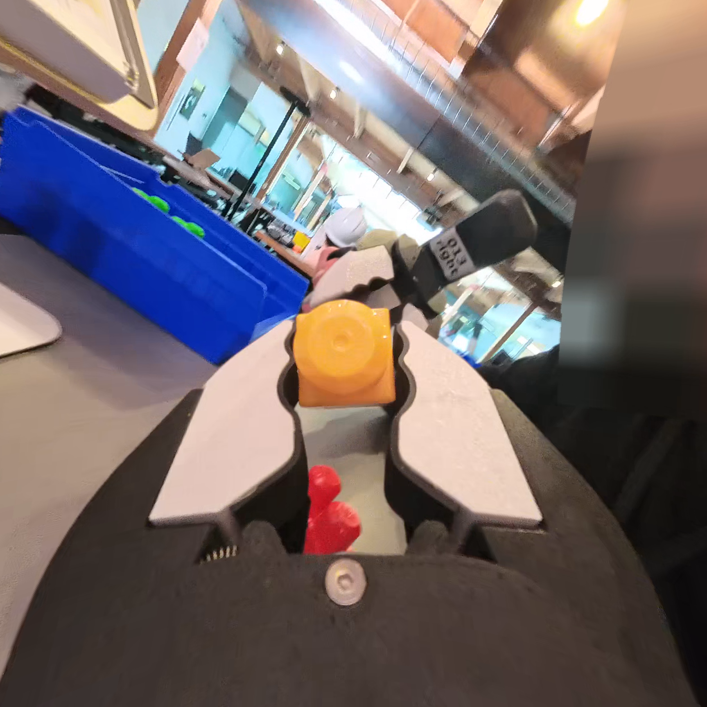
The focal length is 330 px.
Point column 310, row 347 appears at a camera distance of 3.4 in.
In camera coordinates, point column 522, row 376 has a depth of 17.5 in.
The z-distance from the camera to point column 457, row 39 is 131.2 in.
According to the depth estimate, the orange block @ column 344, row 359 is 3.3 in from the camera.
